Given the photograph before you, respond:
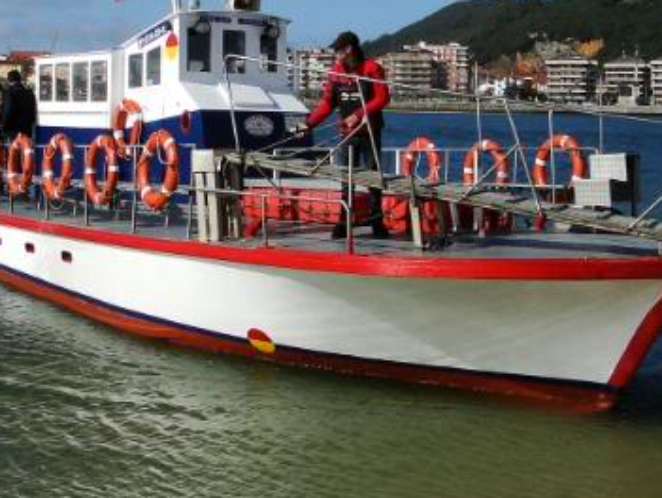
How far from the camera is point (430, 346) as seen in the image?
12260 mm

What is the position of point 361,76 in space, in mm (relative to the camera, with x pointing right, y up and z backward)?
(356, 2053, -12610)

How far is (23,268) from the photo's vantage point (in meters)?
18.3

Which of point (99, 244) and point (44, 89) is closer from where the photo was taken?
point (99, 244)

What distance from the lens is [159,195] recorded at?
14.6 meters

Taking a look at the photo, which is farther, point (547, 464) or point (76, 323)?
point (76, 323)

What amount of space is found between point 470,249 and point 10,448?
5455 mm

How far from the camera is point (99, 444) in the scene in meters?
11.3

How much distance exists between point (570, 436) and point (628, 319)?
1.40 meters

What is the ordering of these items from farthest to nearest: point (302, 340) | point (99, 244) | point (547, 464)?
point (99, 244)
point (302, 340)
point (547, 464)

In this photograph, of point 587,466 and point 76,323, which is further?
point 76,323

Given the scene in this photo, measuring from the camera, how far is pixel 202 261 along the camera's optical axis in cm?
1348

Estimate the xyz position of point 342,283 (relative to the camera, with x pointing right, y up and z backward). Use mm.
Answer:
(121, -385, -12137)

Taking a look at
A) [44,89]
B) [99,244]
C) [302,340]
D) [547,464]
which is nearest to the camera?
[547,464]

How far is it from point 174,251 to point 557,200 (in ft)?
17.2

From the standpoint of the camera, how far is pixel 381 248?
497 inches

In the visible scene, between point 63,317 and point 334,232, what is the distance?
5.45 metres

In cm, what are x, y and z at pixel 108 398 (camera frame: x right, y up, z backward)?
(-266, -178, -1281)

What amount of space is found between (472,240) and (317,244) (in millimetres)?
1871

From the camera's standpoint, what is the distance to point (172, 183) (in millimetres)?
14545

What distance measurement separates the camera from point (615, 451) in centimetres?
1134

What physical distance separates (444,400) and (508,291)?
1.86 meters

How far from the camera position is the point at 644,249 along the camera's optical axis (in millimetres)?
12341
